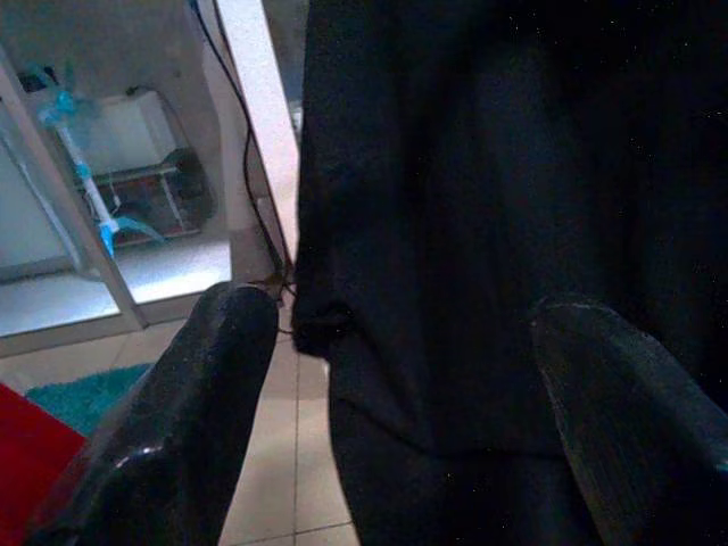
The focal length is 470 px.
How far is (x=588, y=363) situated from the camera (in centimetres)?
8.0

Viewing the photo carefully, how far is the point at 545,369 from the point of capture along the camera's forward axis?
9.7 centimetres

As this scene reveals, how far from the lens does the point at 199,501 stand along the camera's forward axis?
64 millimetres

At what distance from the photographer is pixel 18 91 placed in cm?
96.8

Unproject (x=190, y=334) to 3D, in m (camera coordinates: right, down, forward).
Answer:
(-0.029, 0.010, 0.075)

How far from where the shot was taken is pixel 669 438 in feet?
0.201

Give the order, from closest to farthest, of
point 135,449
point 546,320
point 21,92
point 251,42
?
point 135,449
point 546,320
point 251,42
point 21,92

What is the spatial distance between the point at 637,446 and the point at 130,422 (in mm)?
70

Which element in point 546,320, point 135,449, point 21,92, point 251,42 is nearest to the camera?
point 135,449

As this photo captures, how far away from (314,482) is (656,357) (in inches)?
34.51

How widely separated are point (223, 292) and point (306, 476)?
0.862 m

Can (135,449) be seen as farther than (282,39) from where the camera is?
No

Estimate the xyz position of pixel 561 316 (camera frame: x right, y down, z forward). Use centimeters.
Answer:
(3.8, 0.8, 9.1)

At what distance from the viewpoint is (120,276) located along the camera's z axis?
115.4 cm

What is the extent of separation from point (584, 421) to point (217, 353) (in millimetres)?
63

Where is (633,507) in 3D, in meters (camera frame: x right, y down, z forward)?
(0.039, 0.034, 0.069)

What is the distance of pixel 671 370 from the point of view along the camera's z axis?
0.221 feet

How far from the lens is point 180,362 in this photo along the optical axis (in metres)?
0.068

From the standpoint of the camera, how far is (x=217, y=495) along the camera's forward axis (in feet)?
0.232

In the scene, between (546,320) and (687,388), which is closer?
(687,388)

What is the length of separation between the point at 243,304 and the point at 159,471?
0.036m

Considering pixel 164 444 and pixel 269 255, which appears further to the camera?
pixel 269 255
